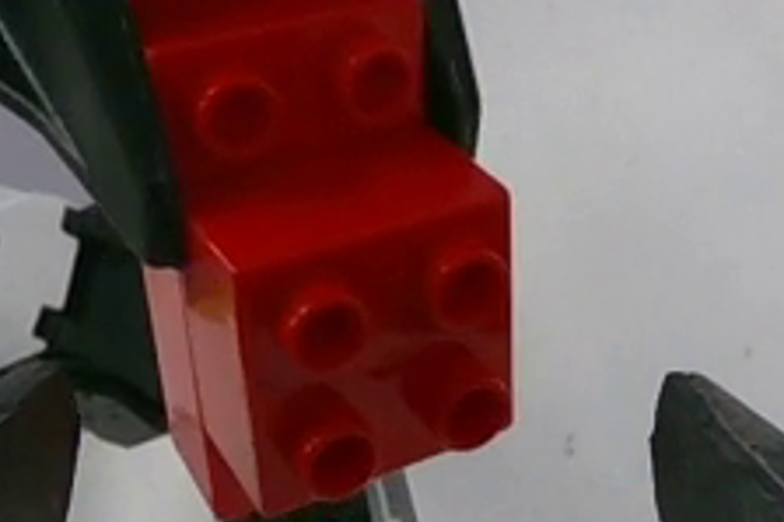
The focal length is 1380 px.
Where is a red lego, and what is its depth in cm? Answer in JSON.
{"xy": [337, 303], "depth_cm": 14.1}
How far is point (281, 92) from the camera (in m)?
0.15
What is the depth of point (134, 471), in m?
0.80
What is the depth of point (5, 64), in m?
0.17
